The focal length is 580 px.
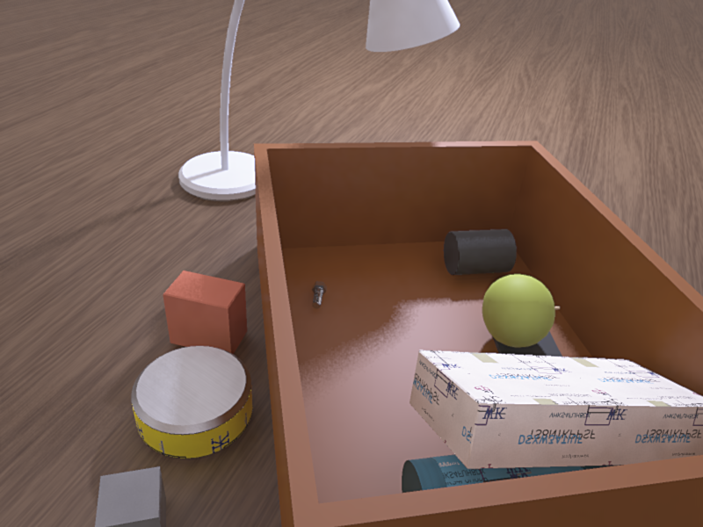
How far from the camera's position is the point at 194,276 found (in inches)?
19.31

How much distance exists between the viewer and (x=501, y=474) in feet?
1.141

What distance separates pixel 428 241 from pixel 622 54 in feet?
3.543

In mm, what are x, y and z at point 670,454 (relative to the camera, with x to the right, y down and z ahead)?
(201, 120, 362)

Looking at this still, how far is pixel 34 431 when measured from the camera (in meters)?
0.419

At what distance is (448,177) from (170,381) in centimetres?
35.1

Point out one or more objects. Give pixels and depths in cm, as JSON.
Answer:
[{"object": "cylinder", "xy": [479, 251], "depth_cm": 58.2}, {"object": "box", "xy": [554, 410], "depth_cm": 32.7}, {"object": "bolt", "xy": [318, 292], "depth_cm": 55.3}, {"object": "can", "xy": [192, 401], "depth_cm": 40.6}]

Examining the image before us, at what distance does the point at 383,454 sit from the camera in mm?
419

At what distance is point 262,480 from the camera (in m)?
0.399

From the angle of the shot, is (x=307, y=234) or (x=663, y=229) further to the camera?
(x=663, y=229)

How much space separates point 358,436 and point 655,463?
0.678 ft

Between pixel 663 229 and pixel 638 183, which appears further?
pixel 638 183

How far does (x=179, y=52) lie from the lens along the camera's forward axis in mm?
1194

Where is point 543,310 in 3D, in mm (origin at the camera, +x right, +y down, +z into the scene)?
(159, 39, 479)

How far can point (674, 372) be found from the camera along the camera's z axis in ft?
1.379

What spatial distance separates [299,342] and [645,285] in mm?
285

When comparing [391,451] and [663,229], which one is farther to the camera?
[663,229]

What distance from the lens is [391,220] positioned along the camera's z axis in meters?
0.631
